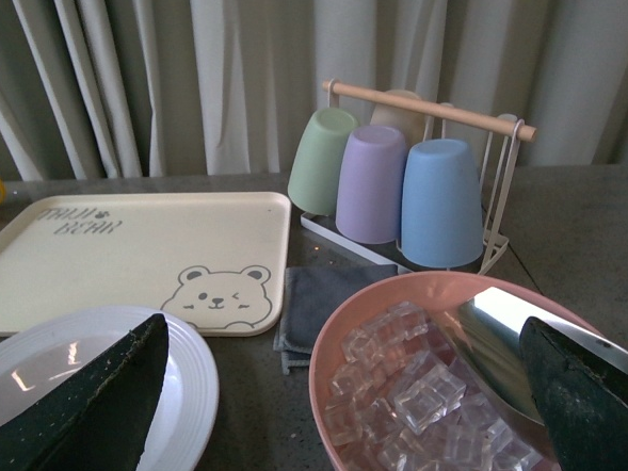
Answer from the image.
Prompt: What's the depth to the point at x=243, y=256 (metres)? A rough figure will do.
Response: Approx. 0.50 metres.

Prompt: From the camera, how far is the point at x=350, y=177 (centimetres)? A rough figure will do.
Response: Approx. 41 centimetres.

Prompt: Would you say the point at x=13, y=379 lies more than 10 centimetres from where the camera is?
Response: Yes.

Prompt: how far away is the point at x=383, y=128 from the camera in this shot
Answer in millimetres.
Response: Approx. 411 millimetres.

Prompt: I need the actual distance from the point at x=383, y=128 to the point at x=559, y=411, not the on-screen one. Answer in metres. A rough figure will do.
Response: Approx. 0.35 metres.

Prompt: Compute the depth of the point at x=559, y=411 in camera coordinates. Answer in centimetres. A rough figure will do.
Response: Approx. 9 centimetres.

